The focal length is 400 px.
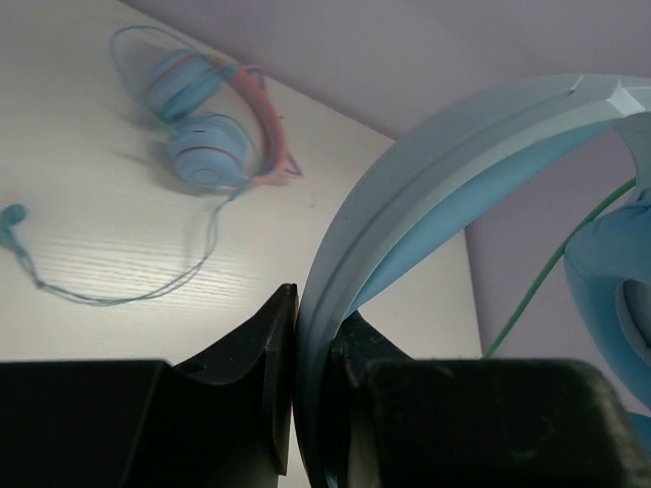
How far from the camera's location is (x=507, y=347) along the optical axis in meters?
0.82

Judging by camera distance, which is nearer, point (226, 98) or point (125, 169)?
point (125, 169)

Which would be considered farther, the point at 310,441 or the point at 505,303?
the point at 505,303

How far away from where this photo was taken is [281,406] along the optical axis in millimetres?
94

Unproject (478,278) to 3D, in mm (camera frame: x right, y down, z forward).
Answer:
(334, 63, 882)

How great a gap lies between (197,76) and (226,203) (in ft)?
0.49

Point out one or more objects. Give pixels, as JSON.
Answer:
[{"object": "pink band", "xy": [271, 120]}]

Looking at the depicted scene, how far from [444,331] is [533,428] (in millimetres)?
770

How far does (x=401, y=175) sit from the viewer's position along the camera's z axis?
9.3 cm

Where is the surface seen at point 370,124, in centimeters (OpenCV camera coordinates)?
(8.0, -23.5, 74.7)

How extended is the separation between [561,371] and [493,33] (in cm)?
63.7

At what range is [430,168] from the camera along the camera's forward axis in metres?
0.09

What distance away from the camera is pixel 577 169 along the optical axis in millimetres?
759

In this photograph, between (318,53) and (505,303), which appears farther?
(505,303)

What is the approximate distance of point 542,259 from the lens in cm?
78.7

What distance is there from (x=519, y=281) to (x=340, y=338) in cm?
82.2

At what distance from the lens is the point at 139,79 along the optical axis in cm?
45.5

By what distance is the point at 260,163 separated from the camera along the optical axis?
536 mm
